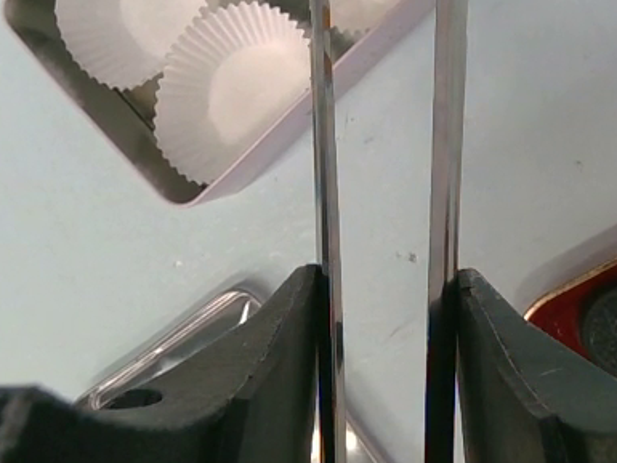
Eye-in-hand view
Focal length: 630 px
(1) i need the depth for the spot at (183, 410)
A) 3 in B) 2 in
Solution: A
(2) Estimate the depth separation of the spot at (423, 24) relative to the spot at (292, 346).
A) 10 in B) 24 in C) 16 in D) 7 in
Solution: D
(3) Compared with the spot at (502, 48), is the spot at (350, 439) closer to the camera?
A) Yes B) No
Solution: B
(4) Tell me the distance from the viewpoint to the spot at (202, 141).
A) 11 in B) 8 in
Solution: A
